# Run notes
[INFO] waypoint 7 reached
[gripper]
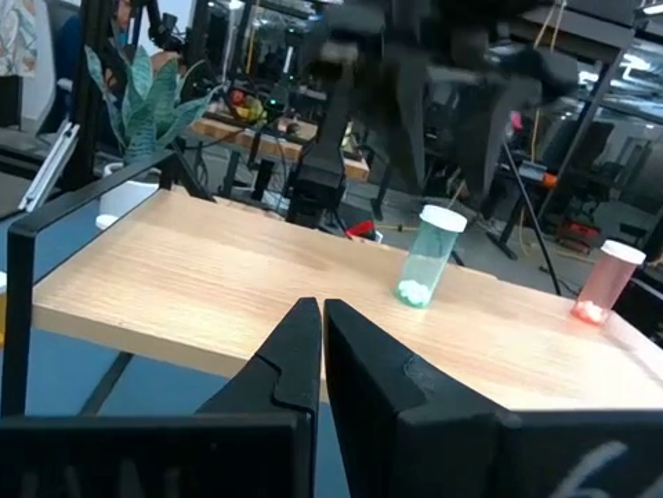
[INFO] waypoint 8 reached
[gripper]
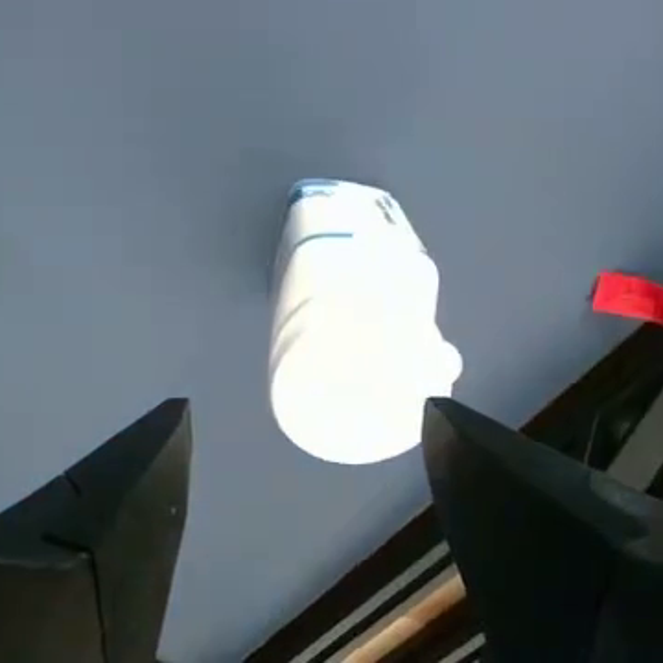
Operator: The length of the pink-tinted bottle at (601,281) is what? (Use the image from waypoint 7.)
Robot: 0.065 m.
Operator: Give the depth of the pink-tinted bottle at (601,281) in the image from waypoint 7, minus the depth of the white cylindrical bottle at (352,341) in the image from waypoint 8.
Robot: 0.206 m.
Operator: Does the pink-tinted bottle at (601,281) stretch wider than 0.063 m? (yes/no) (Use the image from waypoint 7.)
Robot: No.
